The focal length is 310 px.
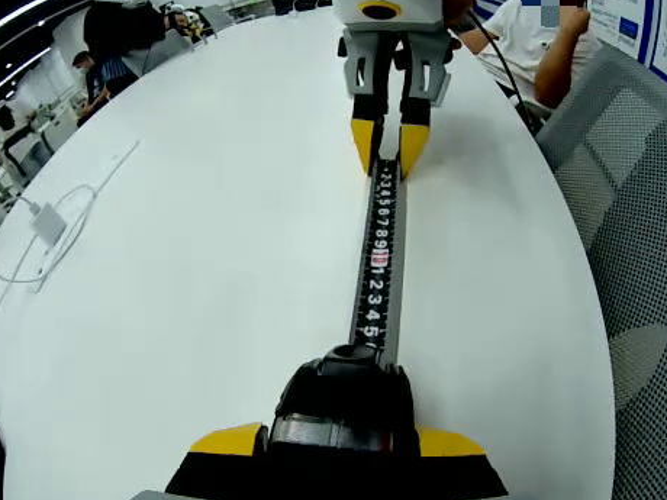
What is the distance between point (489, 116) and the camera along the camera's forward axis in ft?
1.047

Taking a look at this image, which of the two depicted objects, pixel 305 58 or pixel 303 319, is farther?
pixel 305 58

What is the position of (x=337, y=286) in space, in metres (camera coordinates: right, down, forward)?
(0.002, 0.024, 0.204)

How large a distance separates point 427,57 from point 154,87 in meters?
0.896

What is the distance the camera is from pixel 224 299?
0.690 feet

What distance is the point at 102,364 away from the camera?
189 mm

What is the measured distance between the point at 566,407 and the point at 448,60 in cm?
26.8

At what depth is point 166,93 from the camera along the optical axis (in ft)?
2.067

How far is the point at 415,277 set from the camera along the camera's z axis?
199mm

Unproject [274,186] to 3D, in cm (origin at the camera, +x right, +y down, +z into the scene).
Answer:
(-5.5, -6.0, 28.0)

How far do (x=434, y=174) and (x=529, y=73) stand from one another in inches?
32.95

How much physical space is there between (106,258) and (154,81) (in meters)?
0.885

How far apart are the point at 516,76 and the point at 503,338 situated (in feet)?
3.168

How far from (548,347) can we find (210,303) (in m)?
0.235

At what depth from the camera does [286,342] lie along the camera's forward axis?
184 millimetres

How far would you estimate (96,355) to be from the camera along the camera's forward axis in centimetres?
19.5

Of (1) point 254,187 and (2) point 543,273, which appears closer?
(2) point 543,273

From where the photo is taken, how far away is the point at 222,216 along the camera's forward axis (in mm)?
266

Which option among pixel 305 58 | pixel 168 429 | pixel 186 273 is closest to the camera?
pixel 168 429

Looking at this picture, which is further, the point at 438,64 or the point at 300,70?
the point at 300,70

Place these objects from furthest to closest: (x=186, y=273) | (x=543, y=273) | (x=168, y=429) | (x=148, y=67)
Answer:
(x=148, y=67) → (x=186, y=273) → (x=543, y=273) → (x=168, y=429)

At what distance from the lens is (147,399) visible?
0.168m

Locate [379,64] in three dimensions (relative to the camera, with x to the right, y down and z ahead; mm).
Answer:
(37, -161, 227)
